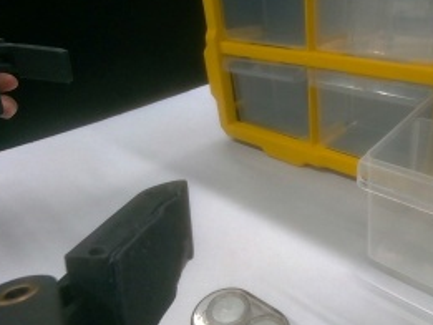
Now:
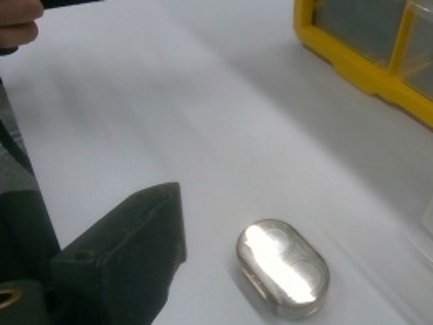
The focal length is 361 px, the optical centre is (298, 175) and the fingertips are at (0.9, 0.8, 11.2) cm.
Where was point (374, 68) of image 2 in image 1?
[298, 143]
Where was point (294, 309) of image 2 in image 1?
out of view
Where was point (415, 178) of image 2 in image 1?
[357, 224]
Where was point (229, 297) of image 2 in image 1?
out of view
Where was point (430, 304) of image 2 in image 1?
out of view
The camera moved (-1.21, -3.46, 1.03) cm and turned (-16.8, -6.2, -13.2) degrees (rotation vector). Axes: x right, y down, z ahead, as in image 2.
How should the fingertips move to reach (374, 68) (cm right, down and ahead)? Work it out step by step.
Match in image 1: (298, 143)
Lens distortion: small
Corrected for the turn = (298, 143) rotated by (16.8, 6.2, 13.2) degrees = (359, 36)
Parallax in y = 36 − 68 = -32 px
Pixels from centre = 36 − 175 = -139 px
Depth = (focal length × move down − pixels from centre × move ahead) / parallax = (361 × (-3.46) − (-139) × 1.03) / (-32) = (-1249.06 − (-143.17)) / (-32) = -1105.89 / (-32) = 34.6 cm
Right of the camera = (x − centre x) × depth / focal length = (374 − 298) × 34.6 / 361 = 7.3 cm
Down from the camera = (y − centre y) × depth / focal length = (68 − 175) × 34.6 / 361 = -10.3 cm
Offset = (right, down, depth) − fingertips = (7.3, -10.3, 34.6) − (0.9, 0.8, 11.2) = (6.4, -11.1, 23.4) cm
Is that point where the fingertips would close? no
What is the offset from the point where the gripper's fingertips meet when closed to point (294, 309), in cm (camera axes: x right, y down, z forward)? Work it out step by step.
Match in image 1: out of view, so can't triangulate
Depth ≈ 19.6 cm
Right of the camera = (x − centre x) × depth / focal length = (294 − 298) × 19.6 / 361 = -0.2 cm
Down from the camera = (y − centre y) × depth / focal length = (309 − 175) × 19.6 / 361 = 7.3 cm
Offset = (right, down, depth) − fingertips = (-0.2, 7.3, 19.6) − (0.9, 0.8, 11.2) = (-1.1, 6.5, 8.4) cm
Is that point where the fingertips would close? no
